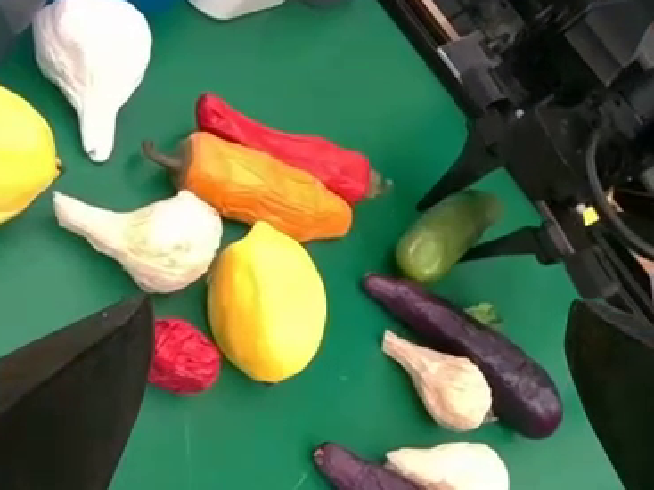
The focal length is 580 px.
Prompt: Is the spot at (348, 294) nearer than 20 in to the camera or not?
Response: Yes

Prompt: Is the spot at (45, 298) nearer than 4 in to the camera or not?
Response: No

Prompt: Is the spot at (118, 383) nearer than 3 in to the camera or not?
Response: No

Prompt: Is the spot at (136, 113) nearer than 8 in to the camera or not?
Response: No

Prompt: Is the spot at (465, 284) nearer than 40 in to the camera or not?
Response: Yes

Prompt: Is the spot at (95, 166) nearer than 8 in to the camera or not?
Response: No

